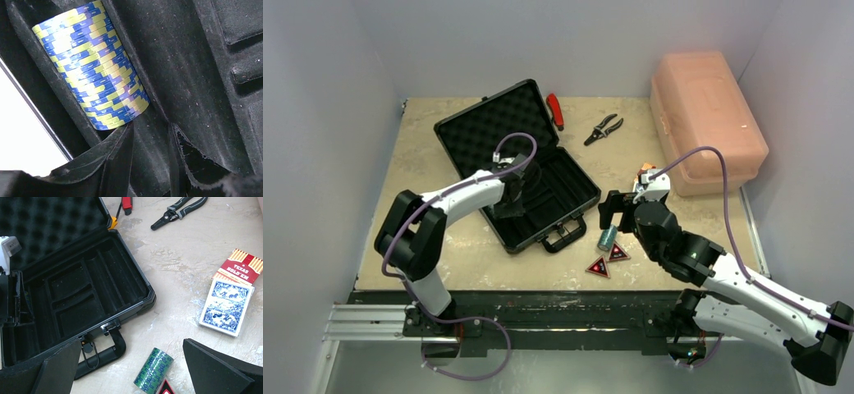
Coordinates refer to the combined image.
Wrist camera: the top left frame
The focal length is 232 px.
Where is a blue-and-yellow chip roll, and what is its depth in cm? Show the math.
Position in the image: (90, 63)
Opposite edges: (65, 81), (125, 51)
Span in pixels = √((125 - 65)² + (81 - 51)²) = 67 px
Real span ≈ 3.6 cm
Depth = focal length × real span / span in pixels = 232 × 3.6 / 67 = 12.5 cm
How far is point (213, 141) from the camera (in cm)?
16.4
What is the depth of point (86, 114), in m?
0.140
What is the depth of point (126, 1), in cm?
12.6
